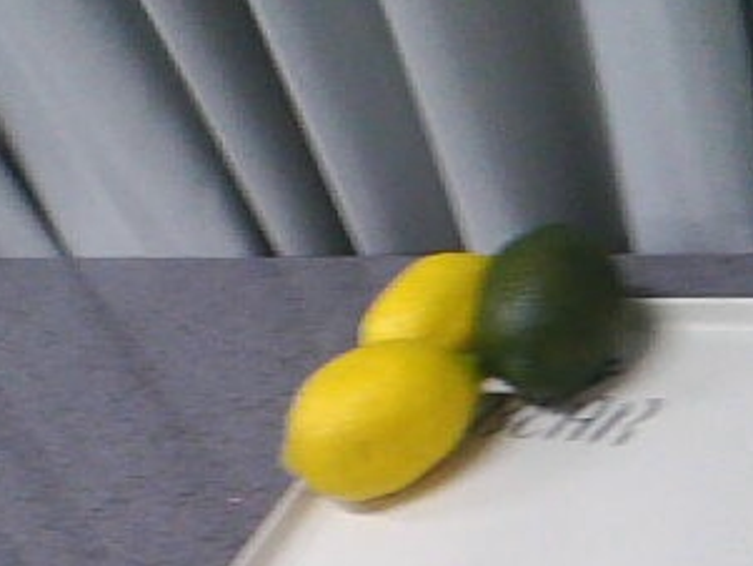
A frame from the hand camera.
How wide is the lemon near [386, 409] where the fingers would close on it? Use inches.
About 3.1 inches
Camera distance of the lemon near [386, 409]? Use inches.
About 20.2 inches
